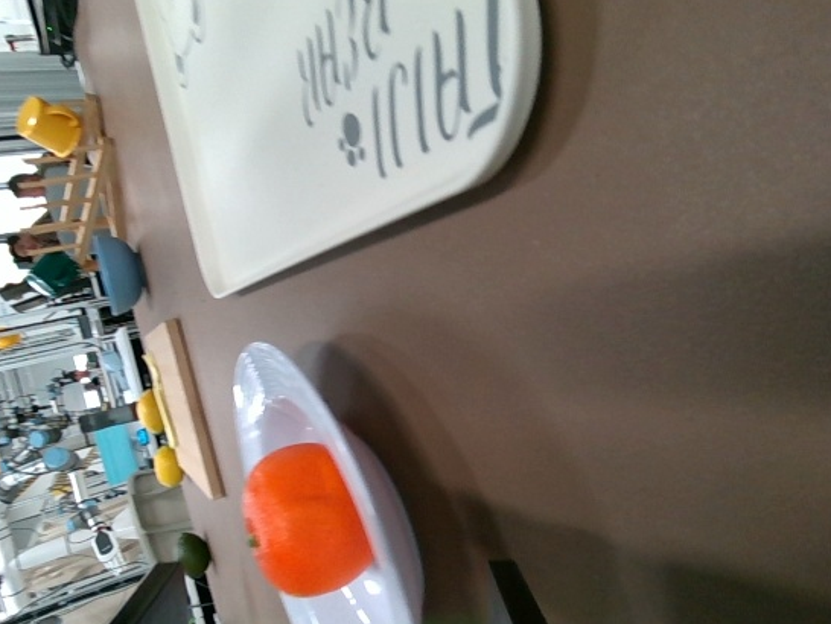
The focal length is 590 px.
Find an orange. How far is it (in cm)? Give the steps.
Location: (308, 541)
Opposite edges: (273, 453), (329, 591)
Span in pixels = √((329 - 273)² + (591 - 453)²) = 149 px
Real span ≈ 7.0 cm
Distance from the camera = focal length · real span / span in pixels = 590 · 7.0 / 149 = 27.7 cm
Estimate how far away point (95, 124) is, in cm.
95.3
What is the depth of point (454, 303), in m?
0.19
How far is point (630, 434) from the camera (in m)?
0.14
